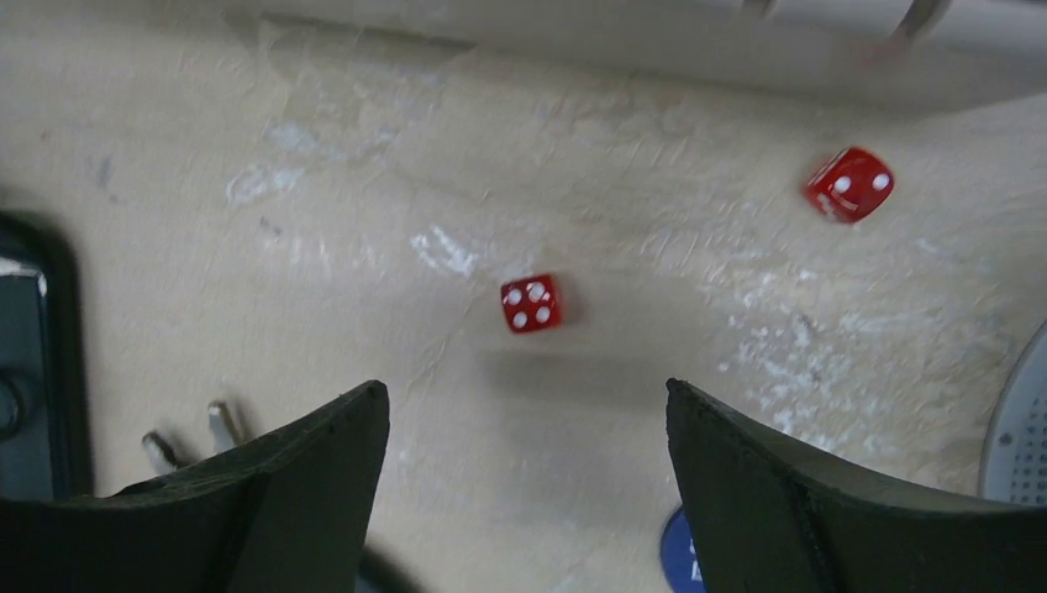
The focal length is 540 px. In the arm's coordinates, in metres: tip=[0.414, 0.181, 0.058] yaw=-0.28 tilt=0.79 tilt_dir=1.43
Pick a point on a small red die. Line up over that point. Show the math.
Small red die: at (852, 184)
Where the gripper would land: (544, 374)
Offset right in the picture: about 0.093 m
Offset up in the picture: about 0.060 m
Picture right, in the arm's axes = (cos(yaw), sin(yaw)) = (cos(-0.28), sin(-0.28)) = (0.961, -0.276)
Picture up, in the arm's axes = (-sin(yaw), cos(yaw)) = (0.276, 0.961)
Move = offset right * picture right + offset up * picture up = 0.093 * (0.961, -0.276) + 0.060 * (0.276, 0.961) = (0.106, 0.032) m
Target = tip + move = (0.414, 0.181) + (0.106, 0.032) = (0.520, 0.213) m
Length of the move = sqrt(0.106^2 + 0.032^2) = 0.111 m
Lined up before the move (within 0.02 m)? 0.111 >= 0.02, so no
